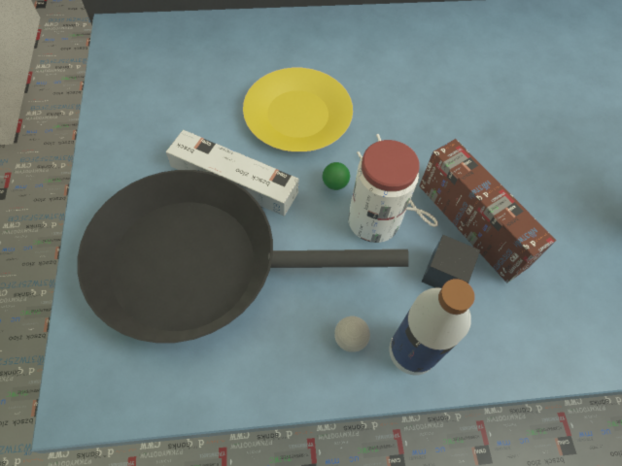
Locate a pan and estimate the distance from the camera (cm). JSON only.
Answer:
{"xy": [189, 256], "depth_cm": 67.6}

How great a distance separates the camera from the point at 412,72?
856 mm

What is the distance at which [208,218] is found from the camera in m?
0.70

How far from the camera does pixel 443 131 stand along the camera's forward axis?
79.8 centimetres

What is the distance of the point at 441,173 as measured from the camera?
2.236ft

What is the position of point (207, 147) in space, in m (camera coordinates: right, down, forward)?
(-0.146, -0.121, 0.722)

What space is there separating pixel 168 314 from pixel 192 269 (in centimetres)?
6.6

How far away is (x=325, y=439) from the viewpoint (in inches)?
47.66

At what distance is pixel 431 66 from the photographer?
864mm

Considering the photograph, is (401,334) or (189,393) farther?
(189,393)

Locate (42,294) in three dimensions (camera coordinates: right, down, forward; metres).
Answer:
(-0.712, 0.163, 1.353)

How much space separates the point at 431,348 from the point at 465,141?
394mm

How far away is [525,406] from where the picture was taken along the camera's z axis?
1.26 metres

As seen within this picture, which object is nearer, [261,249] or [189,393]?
[189,393]

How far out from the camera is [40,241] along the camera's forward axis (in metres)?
1.43

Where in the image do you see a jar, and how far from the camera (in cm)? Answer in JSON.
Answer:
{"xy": [383, 189], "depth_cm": 58.7}

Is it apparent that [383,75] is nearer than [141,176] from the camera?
No

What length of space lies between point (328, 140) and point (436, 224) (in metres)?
0.20

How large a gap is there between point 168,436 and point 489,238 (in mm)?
459
